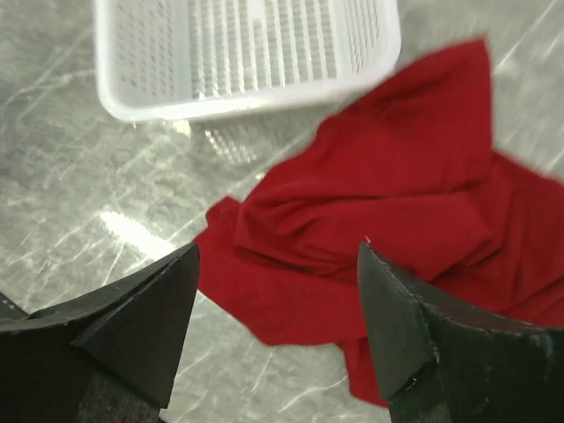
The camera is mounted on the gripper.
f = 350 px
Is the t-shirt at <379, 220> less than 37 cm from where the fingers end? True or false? True
